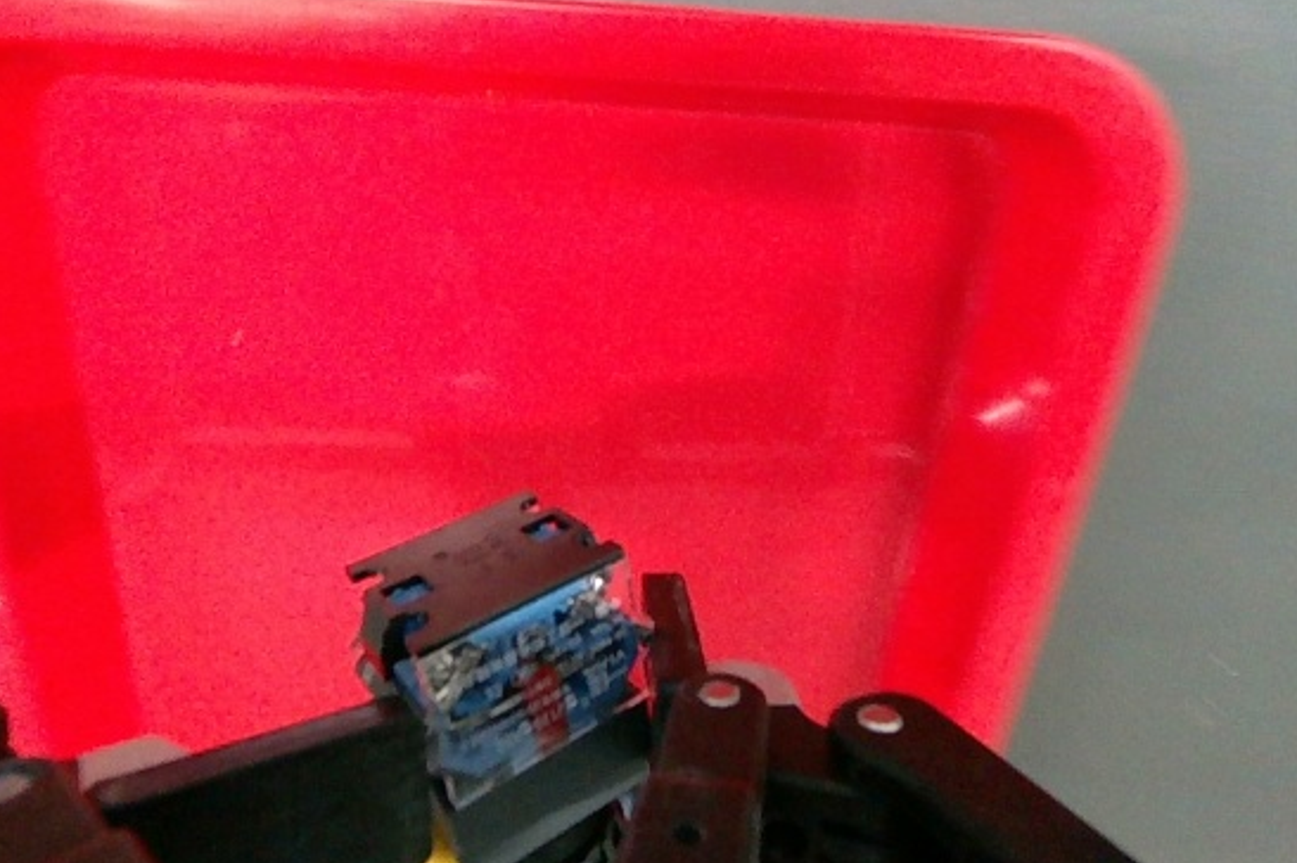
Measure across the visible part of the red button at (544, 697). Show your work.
Physical size ≈ 1.3 cm
Edges: (539, 665), (553, 749)
Size in the image = √((553 - 539)² + (749 - 665)²) = 85 px
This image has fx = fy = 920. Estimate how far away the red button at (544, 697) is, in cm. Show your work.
Depth = focal length · physical size / size in the image = 920 · 1.3 / 85 = 14.1 cm
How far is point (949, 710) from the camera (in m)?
0.25
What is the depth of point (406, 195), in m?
0.21
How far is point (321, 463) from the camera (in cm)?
23.3
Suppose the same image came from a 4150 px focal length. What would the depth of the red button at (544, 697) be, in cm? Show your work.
Depth = focal length · physical size / size in the image = 4150 · 1.3 / 85 = 63.5 cm
